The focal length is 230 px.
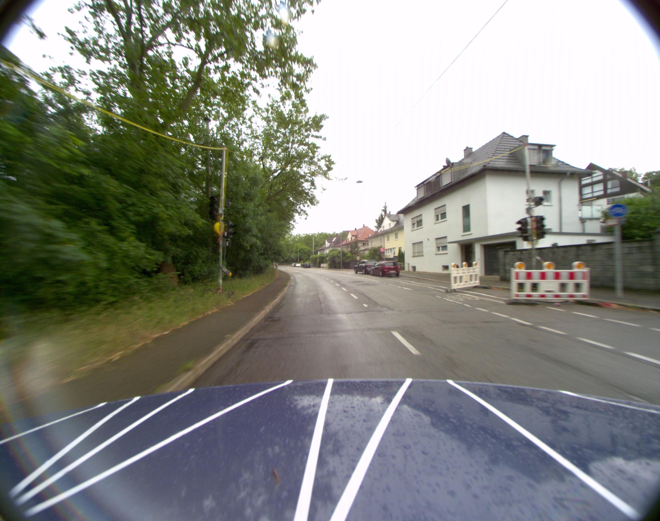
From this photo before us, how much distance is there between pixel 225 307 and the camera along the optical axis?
7.97 meters

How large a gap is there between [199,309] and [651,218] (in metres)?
22.9

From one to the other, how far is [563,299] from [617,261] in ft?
10.6

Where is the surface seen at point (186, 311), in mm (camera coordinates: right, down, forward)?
(-4044, 1350, 6469)

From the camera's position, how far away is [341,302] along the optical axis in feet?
31.0

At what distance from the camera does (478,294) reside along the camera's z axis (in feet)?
32.7

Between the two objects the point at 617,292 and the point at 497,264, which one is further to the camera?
the point at 497,264

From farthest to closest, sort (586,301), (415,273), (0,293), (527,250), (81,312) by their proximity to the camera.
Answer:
(415,273)
(527,250)
(586,301)
(81,312)
(0,293)

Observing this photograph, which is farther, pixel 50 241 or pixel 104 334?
pixel 104 334

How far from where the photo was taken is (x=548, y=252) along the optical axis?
1040 centimetres

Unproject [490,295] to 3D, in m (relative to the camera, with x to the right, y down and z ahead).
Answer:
(6.50, 1.34, 9.45)

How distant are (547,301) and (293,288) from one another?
12345 millimetres

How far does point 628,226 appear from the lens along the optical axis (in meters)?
13.2

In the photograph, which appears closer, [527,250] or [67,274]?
[67,274]

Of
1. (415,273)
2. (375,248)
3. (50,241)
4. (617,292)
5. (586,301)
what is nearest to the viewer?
(50,241)

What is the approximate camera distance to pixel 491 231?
16.5 metres

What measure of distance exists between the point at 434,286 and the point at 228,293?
11.3 m

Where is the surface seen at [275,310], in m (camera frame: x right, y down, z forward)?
(-1.99, 1.70, 8.20)

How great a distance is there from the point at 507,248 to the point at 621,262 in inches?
188

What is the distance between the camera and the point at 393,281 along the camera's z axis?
17466 millimetres

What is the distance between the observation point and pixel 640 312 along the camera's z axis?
19.9ft

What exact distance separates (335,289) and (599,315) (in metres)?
10.0

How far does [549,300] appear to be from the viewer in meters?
7.15
